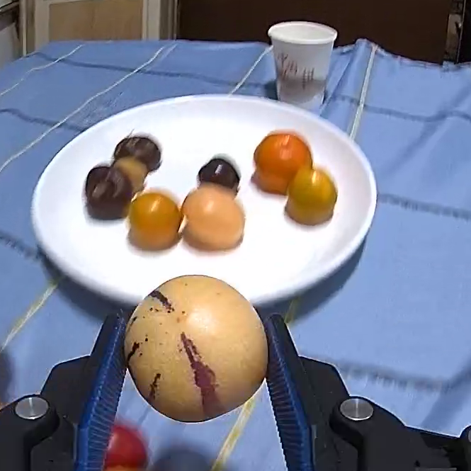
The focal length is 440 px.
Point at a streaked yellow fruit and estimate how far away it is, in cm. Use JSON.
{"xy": [197, 345], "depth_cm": 10.2}
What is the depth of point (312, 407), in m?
0.077
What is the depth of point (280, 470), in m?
0.189
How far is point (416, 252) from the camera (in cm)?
29.0
